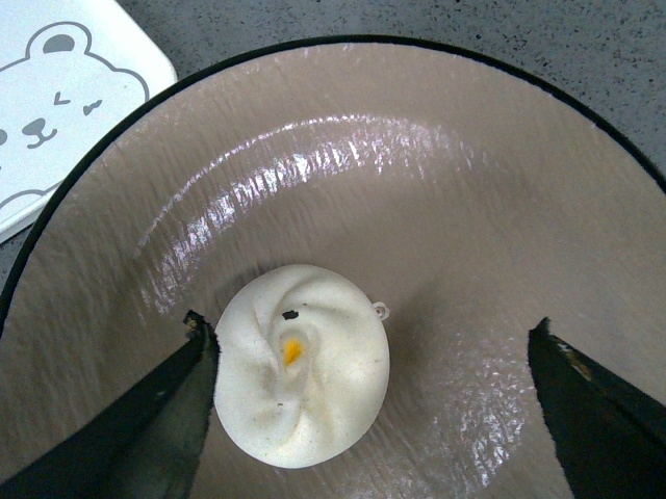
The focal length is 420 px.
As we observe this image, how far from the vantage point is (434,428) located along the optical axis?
0.442 feet

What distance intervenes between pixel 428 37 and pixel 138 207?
0.168m

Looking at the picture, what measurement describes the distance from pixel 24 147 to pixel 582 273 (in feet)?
0.837

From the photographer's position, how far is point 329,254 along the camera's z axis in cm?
15.6

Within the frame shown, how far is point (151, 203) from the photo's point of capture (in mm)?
147

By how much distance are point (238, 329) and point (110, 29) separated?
0.678 ft

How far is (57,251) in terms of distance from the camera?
0.424 ft

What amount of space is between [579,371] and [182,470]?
0.080m

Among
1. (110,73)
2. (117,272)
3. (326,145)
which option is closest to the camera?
(117,272)

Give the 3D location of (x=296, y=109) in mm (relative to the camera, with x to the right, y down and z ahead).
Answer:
(-14, -55, 156)

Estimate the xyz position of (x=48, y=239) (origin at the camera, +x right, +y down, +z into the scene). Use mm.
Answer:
(-88, -5, 128)

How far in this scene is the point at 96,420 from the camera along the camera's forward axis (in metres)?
0.068

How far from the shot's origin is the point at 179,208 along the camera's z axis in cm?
15.2

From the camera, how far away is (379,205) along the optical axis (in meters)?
0.161

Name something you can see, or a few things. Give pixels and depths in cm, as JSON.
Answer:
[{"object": "bun", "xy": [303, 381], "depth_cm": 11.8}, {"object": "plate", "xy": [415, 186], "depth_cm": 16.1}]

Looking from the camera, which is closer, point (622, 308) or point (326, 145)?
point (622, 308)

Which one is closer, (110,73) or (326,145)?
(326,145)

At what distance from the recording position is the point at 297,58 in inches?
5.75
